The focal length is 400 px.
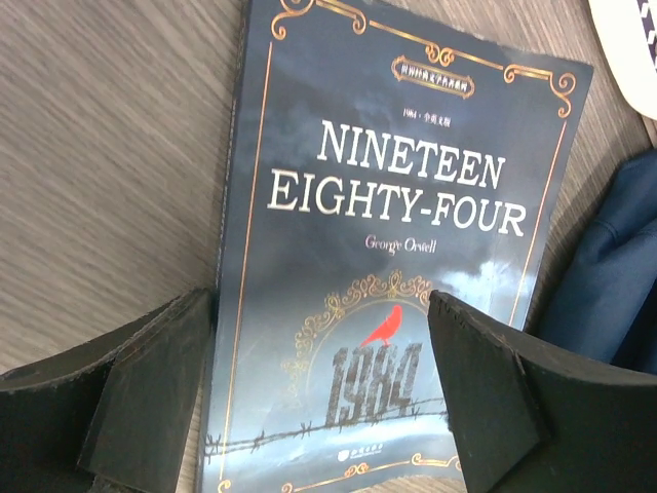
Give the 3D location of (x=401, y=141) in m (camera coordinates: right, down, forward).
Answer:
(0.029, -0.043, 0.160)

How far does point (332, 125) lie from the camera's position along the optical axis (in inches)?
5.80

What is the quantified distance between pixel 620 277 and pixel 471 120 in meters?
0.126

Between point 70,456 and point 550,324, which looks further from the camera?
point 550,324

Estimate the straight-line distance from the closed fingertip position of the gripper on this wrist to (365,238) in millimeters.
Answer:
32

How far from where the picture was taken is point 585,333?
221 mm

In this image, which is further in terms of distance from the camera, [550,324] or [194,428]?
[550,324]

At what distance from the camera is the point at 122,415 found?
0.274 ft

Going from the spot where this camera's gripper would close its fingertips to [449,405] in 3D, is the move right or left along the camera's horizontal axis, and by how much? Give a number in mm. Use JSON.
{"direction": "right", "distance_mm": 41}

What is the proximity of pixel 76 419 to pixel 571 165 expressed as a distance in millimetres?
263

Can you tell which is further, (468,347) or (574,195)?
(574,195)

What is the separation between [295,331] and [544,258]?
0.171 metres

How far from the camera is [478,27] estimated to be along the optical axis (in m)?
0.179

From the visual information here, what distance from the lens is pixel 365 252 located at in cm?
16.5

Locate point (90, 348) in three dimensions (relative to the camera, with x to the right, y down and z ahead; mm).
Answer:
(-53, 22, 88)

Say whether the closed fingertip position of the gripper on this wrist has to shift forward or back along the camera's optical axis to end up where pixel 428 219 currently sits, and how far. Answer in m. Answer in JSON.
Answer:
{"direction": "forward", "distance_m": 0.024}

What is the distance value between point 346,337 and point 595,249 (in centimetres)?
15.9

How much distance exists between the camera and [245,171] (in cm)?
13.8

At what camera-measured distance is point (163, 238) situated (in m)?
0.142

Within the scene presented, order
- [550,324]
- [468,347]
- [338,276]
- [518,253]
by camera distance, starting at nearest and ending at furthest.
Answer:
[468,347], [338,276], [518,253], [550,324]

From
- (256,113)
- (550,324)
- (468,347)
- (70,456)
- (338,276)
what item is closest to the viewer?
(70,456)

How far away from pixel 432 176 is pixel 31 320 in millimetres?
155

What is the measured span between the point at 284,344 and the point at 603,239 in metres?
0.194

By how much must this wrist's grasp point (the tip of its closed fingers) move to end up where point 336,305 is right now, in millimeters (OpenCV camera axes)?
(6, 5, 16)

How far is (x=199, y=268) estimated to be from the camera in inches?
5.91

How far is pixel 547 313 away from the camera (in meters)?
0.241

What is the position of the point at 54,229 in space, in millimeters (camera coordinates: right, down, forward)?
(-86, -6, 126)
